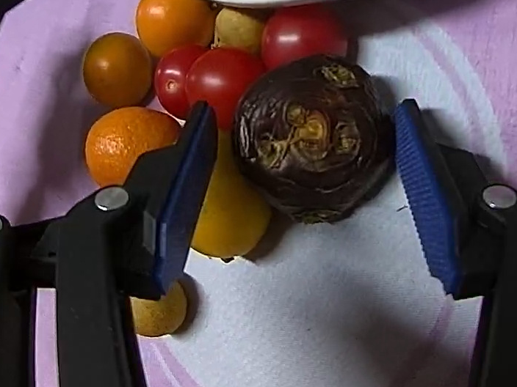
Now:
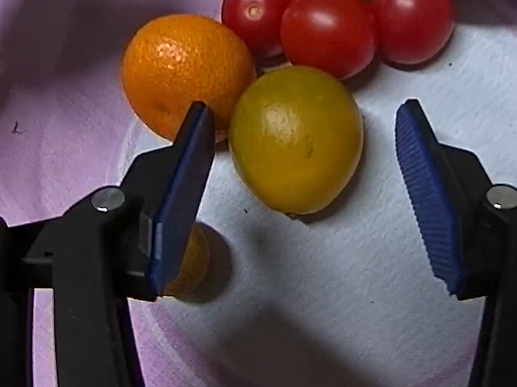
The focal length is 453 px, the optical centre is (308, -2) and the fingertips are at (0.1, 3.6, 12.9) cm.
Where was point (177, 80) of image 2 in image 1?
[113, 170]
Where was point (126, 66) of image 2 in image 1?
[87, 163]
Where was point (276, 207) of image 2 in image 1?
[206, 256]
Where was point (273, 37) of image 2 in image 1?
[192, 103]
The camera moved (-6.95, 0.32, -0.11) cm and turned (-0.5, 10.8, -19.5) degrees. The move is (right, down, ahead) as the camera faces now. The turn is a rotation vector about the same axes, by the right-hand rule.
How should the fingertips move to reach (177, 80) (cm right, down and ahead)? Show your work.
Match in image 1: (113, 170)
Lens distortion: too large to triangulate
Depth ≈ 12.5 cm
Right of the camera ≈ -3.8 cm
Down from the camera ≈ 2.4 cm
From the fingertips = (right, down, depth) - fingertips = (-3.8, 2.4, 12.5) - (0.1, 3.6, 12.9) = (-3.9, -1.2, -0.4) cm
If I closed now, would that point be between the fingertips? maybe
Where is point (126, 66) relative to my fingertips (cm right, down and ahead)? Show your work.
Match in image 1: (87, 163)
Lens distortion: too large to triangulate
Depth ≈ 13.4 cm
Right of the camera ≈ -5.8 cm
Down from the camera ≈ 2.2 cm
From the fingertips = (right, down, depth) - fingertips = (-5.8, 2.2, 13.4) - (0.1, 3.6, 12.9) = (-5.9, -1.4, 0.5) cm
If I closed now, would that point be between the fingertips? no
